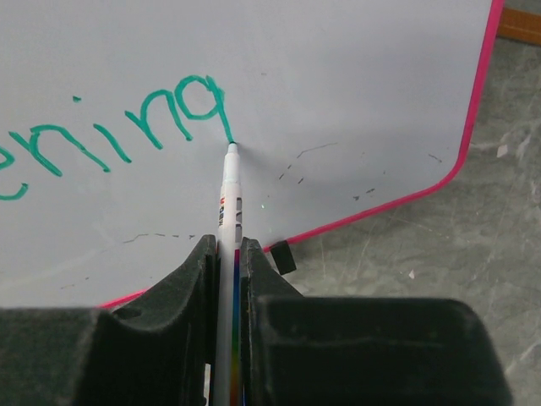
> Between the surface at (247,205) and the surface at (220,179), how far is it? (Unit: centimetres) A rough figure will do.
3
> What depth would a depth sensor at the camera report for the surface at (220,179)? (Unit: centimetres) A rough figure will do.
19
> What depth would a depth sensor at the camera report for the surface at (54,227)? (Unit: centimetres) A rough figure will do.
19
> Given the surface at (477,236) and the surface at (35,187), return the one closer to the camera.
surface at (35,187)
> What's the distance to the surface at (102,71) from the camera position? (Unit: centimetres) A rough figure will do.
14
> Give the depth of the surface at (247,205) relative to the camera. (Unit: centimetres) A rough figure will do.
21
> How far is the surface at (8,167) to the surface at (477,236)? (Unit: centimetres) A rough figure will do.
31
